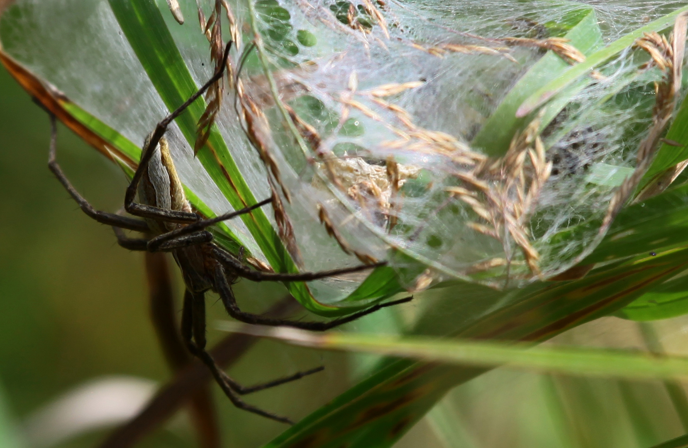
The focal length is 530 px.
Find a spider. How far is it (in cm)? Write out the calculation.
Position in the image: (197, 250)
Endpoints: (51, 113), (301, 377)
Size in pixels = √((301 − 51)² + (377 − 113)²) = 364 px
Actual size ≈ 3.1 cm
Distance = focal length × actual size ÷ size in pixels = 530 × 3.1 ÷ 364 = 4.5 cm
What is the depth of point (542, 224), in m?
0.033
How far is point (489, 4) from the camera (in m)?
0.042
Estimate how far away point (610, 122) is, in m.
0.034
